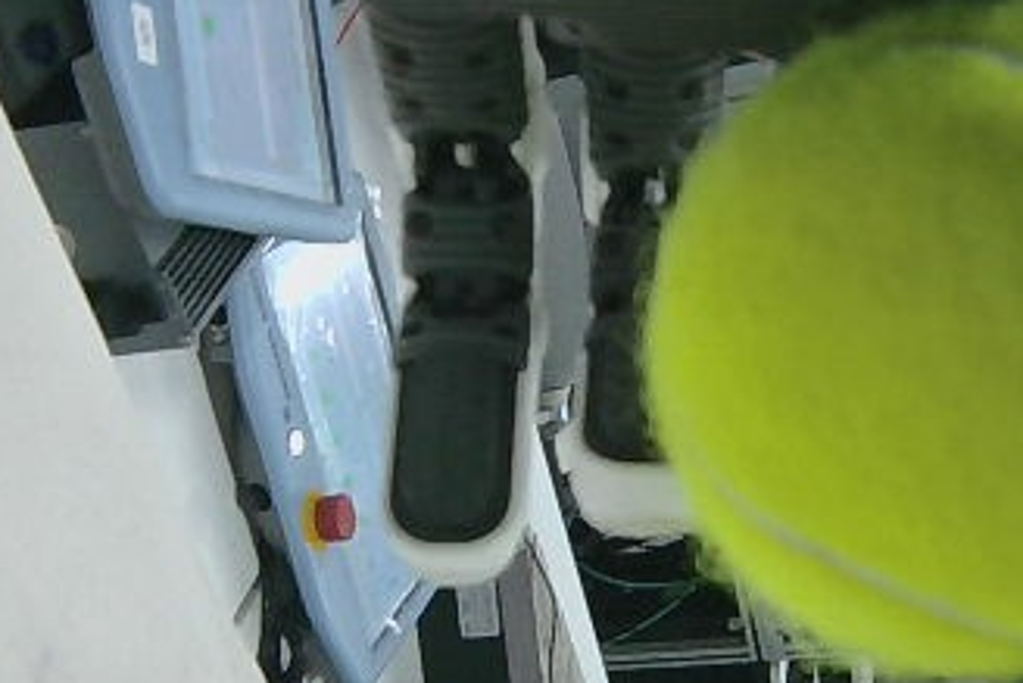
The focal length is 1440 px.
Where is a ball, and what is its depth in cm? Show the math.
Position in the image: (940, 338)
Edge pixels: (833, 43), (984, 677)
Apparent span = √((984 - 833)² + (677 - 43)²) = 652 px
Actual span ≈ 5.0 cm
Depth = focal length × actual span / apparent span = 1440 × 5.0 / 652 = 11.0 cm
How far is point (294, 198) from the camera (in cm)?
73.9
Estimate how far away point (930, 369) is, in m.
0.104
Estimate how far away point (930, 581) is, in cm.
10.8
